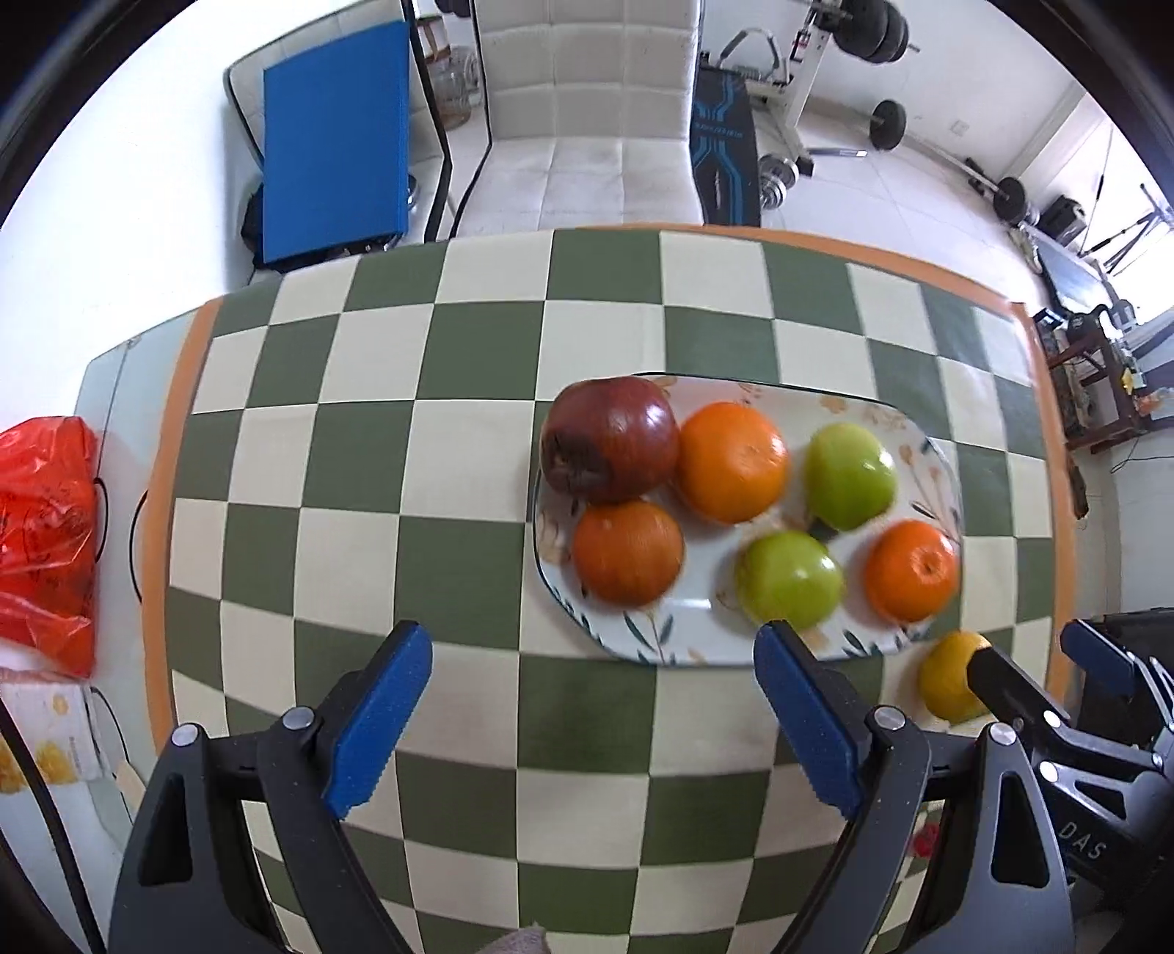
The floral oval plate at (734, 646) needs to end up where the green-and-cream checked cloth at (412, 470) is; how far left/right, up/down and forward/back should it go by the camera's axes?
(a) left: 19 cm / down: 10 cm / forward: 4 cm
(b) left: 19 cm / up: 10 cm / forward: 4 cm
(c) right: 19 cm / down: 10 cm / forward: 4 cm
(d) right: 19 cm / up: 10 cm / forward: 4 cm
=> b
When the dark red apple at (610, 439) is moved over to the white seat at (588, 147), does it end up farther from the camera or closer to it?
(a) farther
(b) closer
=> a
To bring the green-and-cream checked cloth at (412, 470) to the dark red apple at (610, 439), should the robot move it toward the left or the right side of the image?
(a) right
(b) left
=> a
Is the dark red apple at (610, 439) too wide to fit between gripper fingers that open to 3.1 cm?
(a) Yes
(b) No
=> a
Image-space vertical direction of the dark red apple at (610, 439) relative to the floral oval plate at (734, 646): up or down?
(a) down
(b) up
=> b
Is the dark red apple at (610, 439) located up or down from the white seat at (588, 147), as seen in the picture?
(a) down
(b) up
=> a
